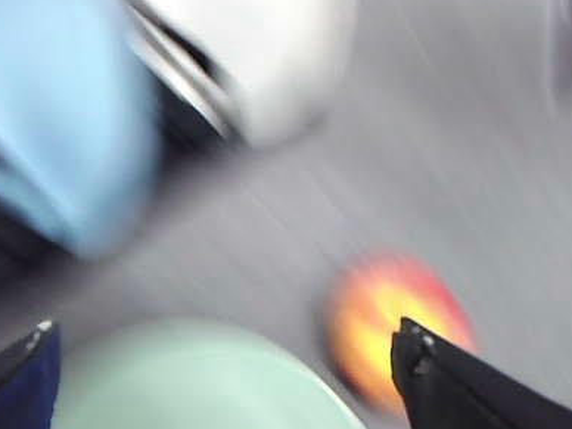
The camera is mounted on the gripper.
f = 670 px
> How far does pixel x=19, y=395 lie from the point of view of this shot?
10.5 centimetres
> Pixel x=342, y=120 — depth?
55.6 centimetres
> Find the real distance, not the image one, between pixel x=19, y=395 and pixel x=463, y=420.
6.9 centimetres
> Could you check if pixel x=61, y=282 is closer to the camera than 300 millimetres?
No
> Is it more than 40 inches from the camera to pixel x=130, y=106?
No
